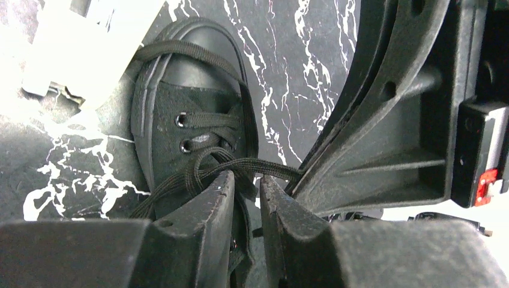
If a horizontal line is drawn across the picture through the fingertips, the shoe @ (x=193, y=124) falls above it.
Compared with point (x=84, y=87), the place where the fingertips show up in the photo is lower.
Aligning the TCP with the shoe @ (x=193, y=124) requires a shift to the left.
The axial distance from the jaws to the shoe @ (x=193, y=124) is 28 mm.
